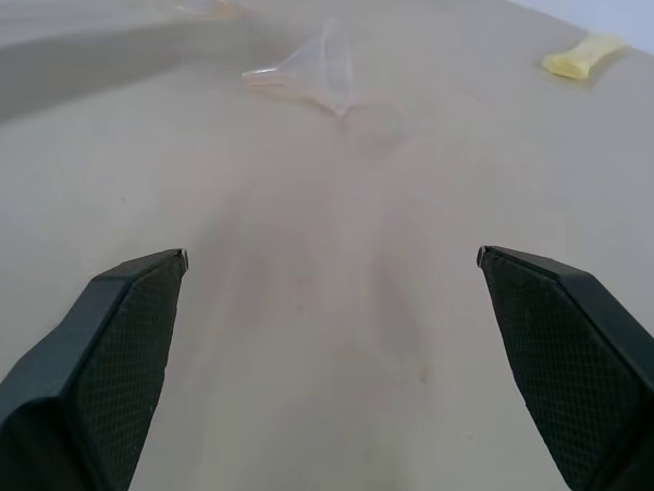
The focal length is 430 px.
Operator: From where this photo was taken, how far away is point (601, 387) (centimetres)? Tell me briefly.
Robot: From the viewpoint of this photo, point (601, 387) is 6.4 cm away.
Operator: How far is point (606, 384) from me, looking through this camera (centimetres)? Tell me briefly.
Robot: Looking through the camera, point (606, 384) is about 6.3 cm away.
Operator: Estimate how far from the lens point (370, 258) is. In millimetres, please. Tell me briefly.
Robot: From where the picture was taken, point (370, 258) is about 210 mm away.
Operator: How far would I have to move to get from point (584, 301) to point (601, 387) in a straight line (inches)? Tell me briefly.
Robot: A straight line from point (584, 301) to point (601, 387) would be 0.5 in long.
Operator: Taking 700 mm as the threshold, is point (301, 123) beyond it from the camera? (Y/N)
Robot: N
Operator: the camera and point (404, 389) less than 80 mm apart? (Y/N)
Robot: N
